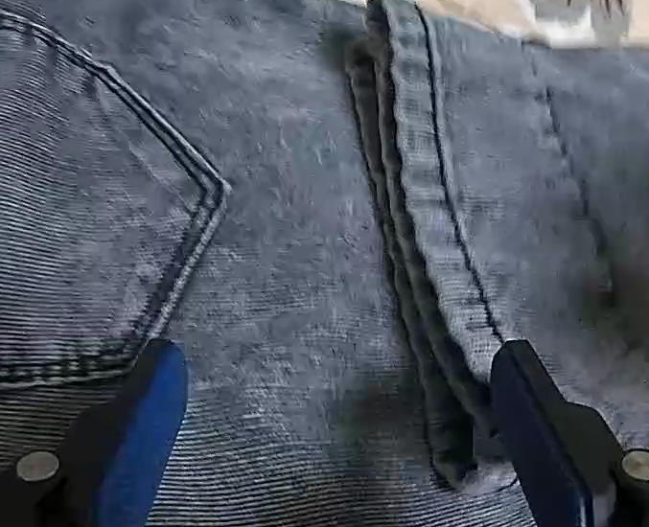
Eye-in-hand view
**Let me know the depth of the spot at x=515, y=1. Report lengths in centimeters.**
That's 29.1 cm.

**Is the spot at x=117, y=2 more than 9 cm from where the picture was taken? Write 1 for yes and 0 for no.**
1

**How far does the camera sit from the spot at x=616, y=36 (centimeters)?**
Somewhere near 30.1 cm.

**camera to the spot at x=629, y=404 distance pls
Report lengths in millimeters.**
Roughly 149 mm.

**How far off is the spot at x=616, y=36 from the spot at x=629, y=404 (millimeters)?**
Just about 247 mm.

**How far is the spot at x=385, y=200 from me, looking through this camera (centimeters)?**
18.0 cm.

